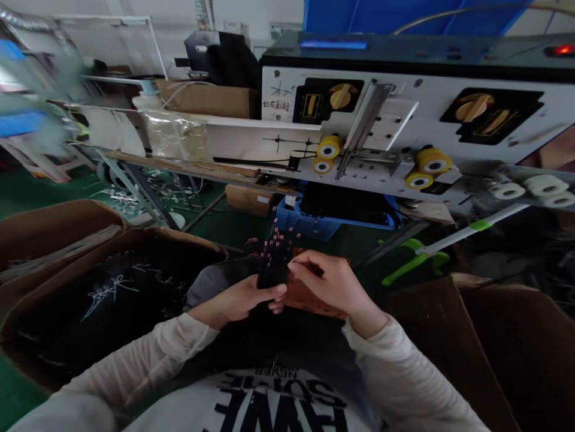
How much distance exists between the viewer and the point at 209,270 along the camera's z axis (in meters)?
0.56

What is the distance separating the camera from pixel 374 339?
0.793ft

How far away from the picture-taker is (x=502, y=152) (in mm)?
324

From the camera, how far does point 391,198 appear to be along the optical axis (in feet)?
1.59

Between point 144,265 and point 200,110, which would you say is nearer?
point 200,110

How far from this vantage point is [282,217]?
1.31 metres

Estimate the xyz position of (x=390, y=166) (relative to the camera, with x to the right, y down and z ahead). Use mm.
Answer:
(175, -113, 343)

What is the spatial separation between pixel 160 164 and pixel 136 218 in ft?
3.39

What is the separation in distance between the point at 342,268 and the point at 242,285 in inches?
6.07

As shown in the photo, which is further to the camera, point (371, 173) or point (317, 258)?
point (371, 173)

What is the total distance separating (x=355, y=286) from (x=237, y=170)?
1.581 ft

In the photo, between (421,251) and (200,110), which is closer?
(200,110)

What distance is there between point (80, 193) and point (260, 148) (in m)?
2.22

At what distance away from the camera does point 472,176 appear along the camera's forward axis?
35.7 centimetres

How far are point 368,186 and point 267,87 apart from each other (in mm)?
307

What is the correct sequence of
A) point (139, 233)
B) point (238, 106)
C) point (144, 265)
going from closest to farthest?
point (238, 106), point (144, 265), point (139, 233)

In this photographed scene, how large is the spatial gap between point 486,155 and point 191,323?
0.56m

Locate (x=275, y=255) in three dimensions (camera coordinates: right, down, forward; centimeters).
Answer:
(-2.0, 8.1, 28.9)

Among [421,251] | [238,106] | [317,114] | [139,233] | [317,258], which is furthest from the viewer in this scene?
[421,251]

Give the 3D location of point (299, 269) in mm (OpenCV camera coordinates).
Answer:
(16, 101, 268)

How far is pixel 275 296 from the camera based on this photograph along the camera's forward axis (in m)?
0.27

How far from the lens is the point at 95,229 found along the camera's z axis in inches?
47.43

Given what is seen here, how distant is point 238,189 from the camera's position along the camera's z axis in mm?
1197
